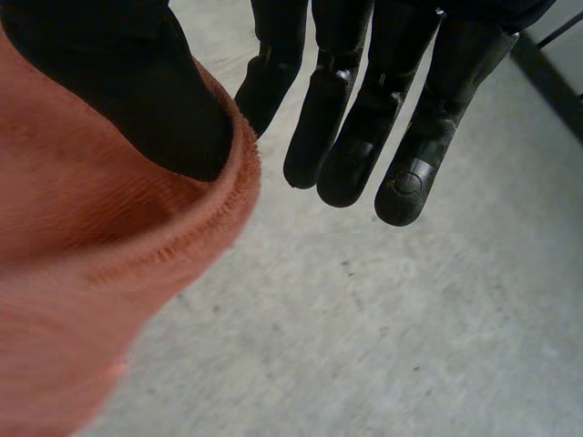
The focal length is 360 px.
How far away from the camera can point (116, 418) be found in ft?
1.681

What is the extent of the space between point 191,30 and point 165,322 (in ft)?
1.775

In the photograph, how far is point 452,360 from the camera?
74.4 centimetres

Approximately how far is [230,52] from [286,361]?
1.947 ft

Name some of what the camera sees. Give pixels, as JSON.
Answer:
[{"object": "small round disc", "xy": [407, 182]}]

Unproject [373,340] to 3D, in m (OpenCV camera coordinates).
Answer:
(0.164, 0.242, 0.691)

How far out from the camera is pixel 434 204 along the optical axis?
2.776ft

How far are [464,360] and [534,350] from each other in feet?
0.728

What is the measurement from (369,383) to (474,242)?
433 millimetres

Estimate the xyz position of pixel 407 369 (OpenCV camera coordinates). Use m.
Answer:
(0.235, 0.302, 0.702)

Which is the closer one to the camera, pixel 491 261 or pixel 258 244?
pixel 258 244

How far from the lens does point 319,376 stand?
2.082ft

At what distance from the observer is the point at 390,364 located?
690mm

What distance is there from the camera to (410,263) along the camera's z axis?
77.3cm

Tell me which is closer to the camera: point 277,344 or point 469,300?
point 277,344

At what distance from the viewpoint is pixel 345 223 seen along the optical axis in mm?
740

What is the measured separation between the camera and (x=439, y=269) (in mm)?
797
